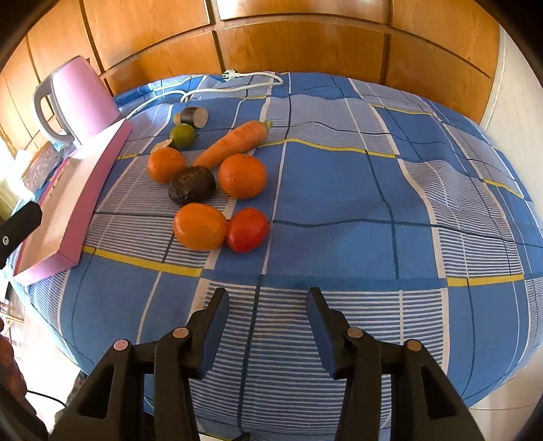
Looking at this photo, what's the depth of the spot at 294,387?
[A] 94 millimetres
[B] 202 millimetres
A
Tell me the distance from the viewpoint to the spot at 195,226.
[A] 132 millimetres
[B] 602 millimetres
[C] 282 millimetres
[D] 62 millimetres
A
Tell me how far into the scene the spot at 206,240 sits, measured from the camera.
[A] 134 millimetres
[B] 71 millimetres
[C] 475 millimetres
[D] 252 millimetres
A
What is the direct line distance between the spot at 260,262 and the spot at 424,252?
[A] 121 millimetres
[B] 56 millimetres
A
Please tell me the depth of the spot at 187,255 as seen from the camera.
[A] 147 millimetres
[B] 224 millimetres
A
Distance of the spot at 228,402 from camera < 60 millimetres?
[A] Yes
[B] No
B
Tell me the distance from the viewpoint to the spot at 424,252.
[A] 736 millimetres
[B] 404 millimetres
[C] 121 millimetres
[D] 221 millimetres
C
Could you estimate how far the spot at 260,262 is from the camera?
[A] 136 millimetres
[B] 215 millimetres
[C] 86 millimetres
A
